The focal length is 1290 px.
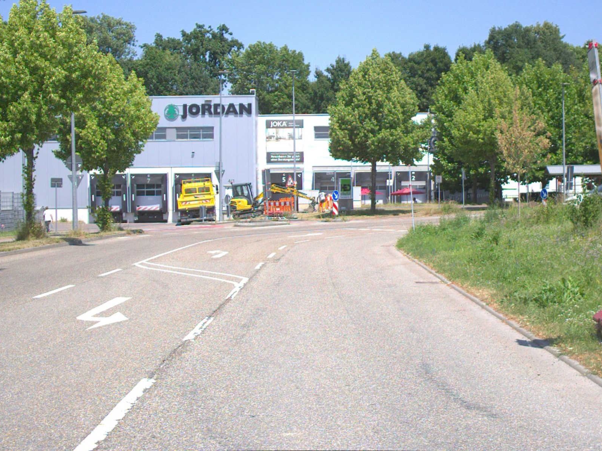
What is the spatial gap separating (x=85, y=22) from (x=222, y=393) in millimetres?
31520

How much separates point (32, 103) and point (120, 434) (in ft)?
104

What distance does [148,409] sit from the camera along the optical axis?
940 centimetres

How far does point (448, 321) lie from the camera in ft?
53.6

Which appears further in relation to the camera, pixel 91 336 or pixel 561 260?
pixel 561 260

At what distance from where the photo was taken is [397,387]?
1049 cm

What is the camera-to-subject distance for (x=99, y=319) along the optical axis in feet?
53.7

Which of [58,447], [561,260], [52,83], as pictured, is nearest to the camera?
[58,447]

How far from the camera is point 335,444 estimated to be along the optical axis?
7.98 m

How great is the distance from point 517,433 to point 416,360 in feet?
12.5

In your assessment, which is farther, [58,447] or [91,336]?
[91,336]

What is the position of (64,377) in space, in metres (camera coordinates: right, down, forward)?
(-2.00, 1.28, 10.90)

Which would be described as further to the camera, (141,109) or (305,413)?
(141,109)

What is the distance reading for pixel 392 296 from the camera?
20387 mm

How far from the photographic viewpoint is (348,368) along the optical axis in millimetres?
11755

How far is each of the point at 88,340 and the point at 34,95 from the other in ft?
85.0

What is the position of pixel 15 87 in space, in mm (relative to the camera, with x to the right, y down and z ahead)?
(-8563, -4131, 38789)

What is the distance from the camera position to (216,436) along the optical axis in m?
8.27

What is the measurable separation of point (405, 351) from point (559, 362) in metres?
1.58

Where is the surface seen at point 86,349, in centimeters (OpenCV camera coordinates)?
(-216, 124, 1301)

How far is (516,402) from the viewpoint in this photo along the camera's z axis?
9819 mm

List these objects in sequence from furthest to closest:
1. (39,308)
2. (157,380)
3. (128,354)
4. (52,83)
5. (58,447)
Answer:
(52,83) → (39,308) → (128,354) → (157,380) → (58,447)

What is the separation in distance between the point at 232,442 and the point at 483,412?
7.13ft
